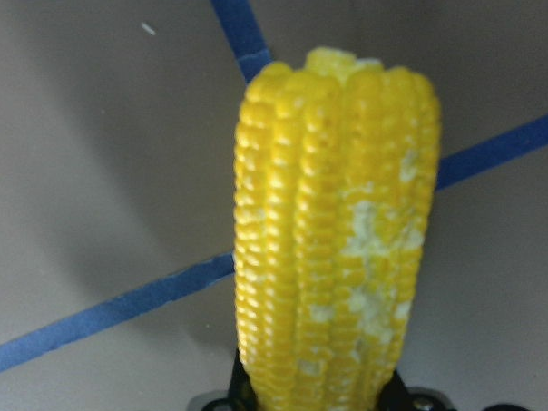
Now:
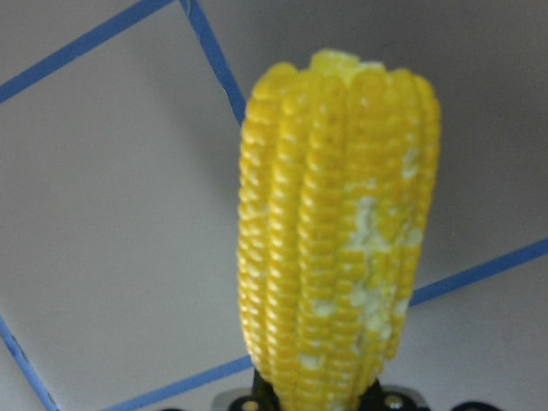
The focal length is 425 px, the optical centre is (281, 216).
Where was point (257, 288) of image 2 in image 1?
moved
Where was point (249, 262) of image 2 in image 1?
moved
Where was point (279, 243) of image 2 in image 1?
moved
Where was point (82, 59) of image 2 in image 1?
out of view
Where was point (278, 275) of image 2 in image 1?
moved
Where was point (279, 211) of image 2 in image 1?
moved
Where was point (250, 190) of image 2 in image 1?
moved
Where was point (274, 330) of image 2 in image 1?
moved
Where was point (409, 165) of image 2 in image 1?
moved
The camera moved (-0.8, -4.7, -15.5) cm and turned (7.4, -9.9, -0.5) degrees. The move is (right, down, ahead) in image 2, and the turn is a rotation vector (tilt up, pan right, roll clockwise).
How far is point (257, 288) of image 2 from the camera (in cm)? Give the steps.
Same point in image 1: it moved, so can't triangulate
Estimated depth: about 14.4 cm
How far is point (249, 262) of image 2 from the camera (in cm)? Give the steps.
Same point in image 1: it moved, so can't triangulate
Estimated depth: about 14.4 cm
